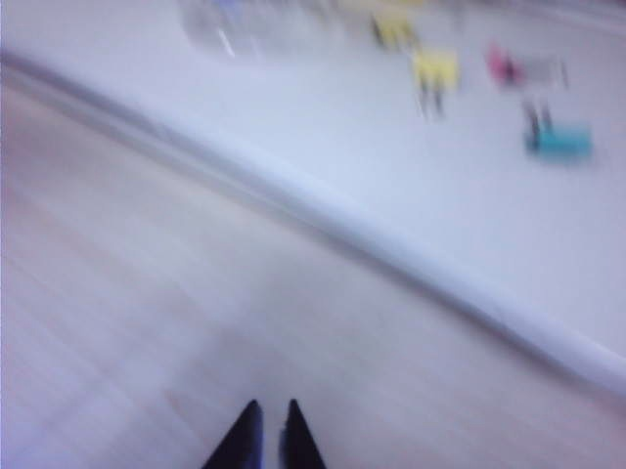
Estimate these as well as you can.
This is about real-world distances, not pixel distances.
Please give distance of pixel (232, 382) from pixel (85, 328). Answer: 74 millimeters
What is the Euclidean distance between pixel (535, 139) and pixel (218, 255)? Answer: 174 millimeters
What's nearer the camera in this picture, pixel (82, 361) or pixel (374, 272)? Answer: Pixel (82, 361)
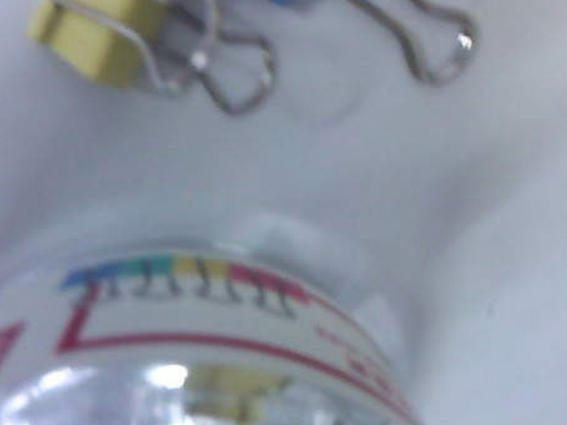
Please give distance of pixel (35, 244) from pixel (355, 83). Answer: 66 millimeters
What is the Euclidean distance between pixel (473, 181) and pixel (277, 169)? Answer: 41 millimeters
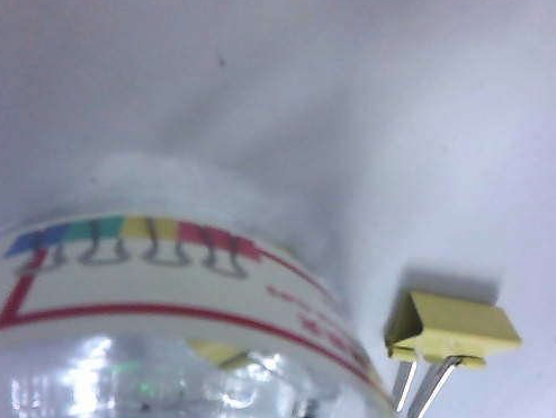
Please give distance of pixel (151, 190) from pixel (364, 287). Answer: 53 millimeters
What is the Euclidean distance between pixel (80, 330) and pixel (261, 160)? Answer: 49 millimeters
